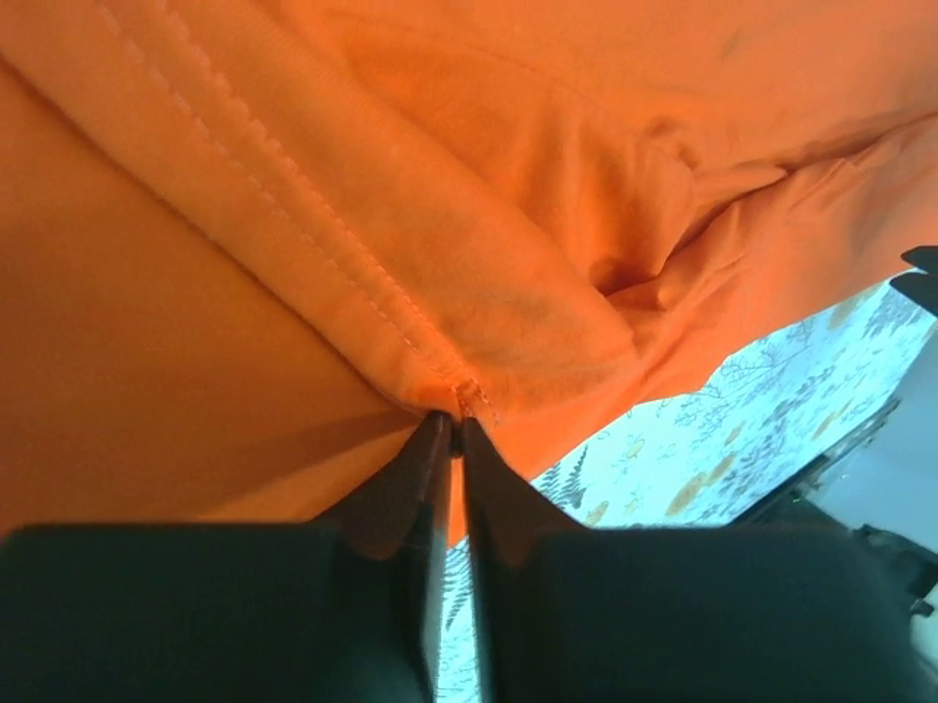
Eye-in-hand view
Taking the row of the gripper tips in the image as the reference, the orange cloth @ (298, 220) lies above it.
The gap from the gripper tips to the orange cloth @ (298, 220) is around 0.068 metres.
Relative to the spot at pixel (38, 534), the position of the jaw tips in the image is higher.
